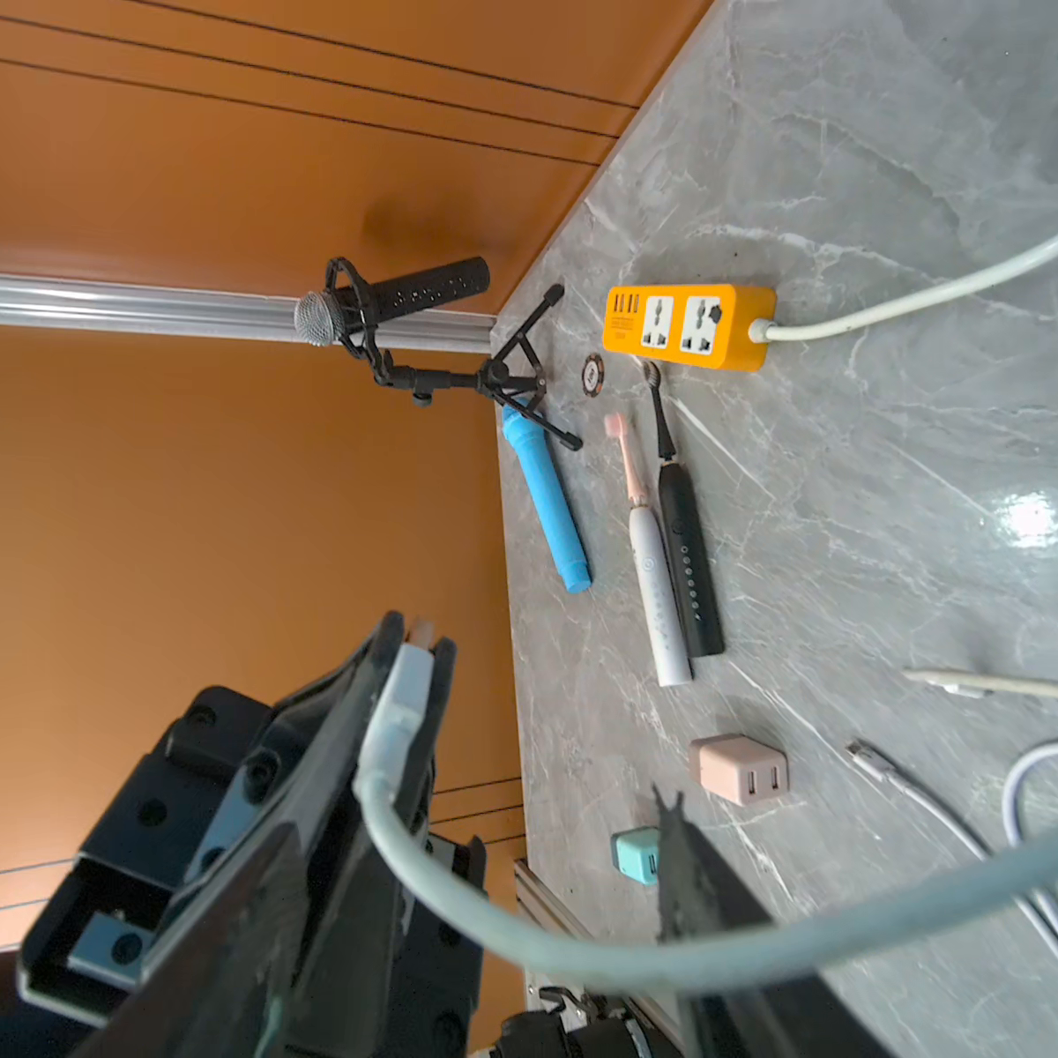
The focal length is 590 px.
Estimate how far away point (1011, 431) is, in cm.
25.3
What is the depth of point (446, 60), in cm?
48.0
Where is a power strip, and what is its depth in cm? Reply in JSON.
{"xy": [687, 324], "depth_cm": 40.8}
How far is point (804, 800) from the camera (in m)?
0.361
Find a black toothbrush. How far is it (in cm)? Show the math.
Location: (681, 519)
Endpoints: (652, 361), (707, 655)
Size in pixels = √((707 − 652)² + (655 − 361)²) = 299 px
True size ≈ 21.4 cm
Depth = focal length × true size / size in pixels = 590 × 21.4 / 299 = 42.2 cm
